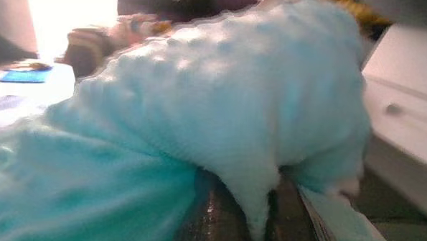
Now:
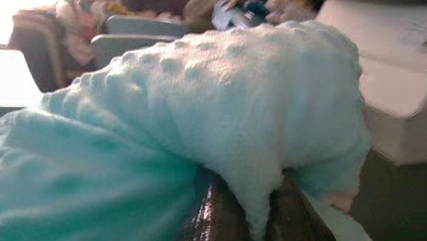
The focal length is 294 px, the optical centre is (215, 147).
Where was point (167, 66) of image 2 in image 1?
moved
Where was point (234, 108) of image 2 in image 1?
moved
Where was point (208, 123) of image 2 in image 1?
moved
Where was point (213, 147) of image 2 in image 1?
moved
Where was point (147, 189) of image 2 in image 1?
moved
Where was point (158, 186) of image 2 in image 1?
moved
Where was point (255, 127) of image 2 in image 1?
moved
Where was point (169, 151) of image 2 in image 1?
moved
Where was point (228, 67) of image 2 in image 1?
moved
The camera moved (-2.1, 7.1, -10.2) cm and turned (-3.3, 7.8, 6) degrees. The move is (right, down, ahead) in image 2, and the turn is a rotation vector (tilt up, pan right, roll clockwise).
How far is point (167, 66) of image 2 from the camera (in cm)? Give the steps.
In image 1: it moved, so can't triangulate
Depth by eye ~ 10.4 cm
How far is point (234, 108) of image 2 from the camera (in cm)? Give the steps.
In image 1: it moved, so can't triangulate
Depth by eye ~ 7.4 cm
